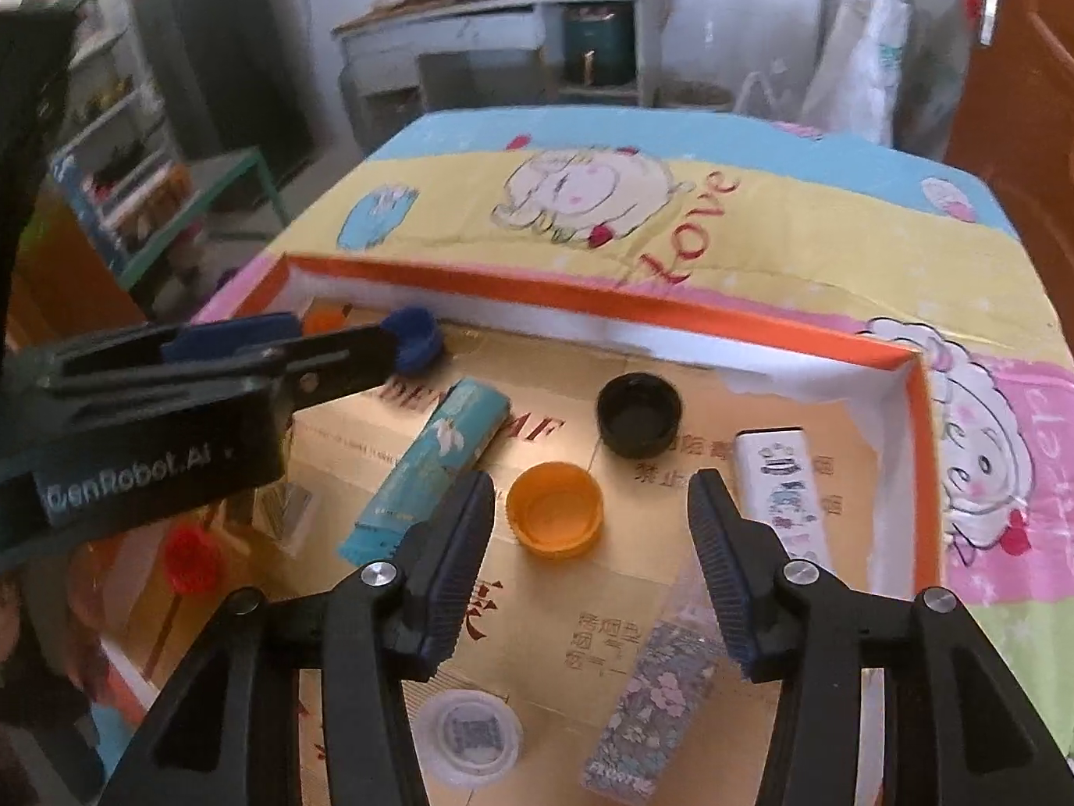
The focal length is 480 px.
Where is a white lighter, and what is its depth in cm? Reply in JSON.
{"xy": [784, 493], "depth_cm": 13.8}
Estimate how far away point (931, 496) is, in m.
0.115
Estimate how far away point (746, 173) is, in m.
0.291
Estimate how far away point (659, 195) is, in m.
0.273
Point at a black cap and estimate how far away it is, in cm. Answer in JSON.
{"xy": [639, 412], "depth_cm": 16.7}
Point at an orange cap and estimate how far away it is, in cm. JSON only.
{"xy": [555, 510], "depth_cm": 14.8}
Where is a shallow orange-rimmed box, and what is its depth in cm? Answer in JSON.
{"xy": [912, 368], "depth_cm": 14.5}
